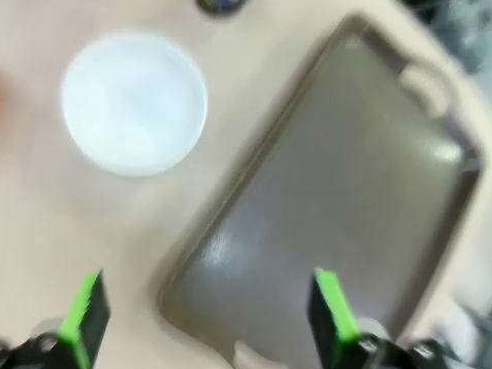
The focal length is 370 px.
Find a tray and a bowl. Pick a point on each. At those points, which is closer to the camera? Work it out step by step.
Tray: pixel (353, 190), depth ≈ 37.8 cm
Bowl: pixel (133, 102), depth ≈ 33.0 cm
Depths: 33.0 < 37.8
Closer to the camera: bowl
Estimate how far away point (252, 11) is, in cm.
35.8
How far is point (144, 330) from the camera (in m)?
0.33
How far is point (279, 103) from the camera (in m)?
0.36
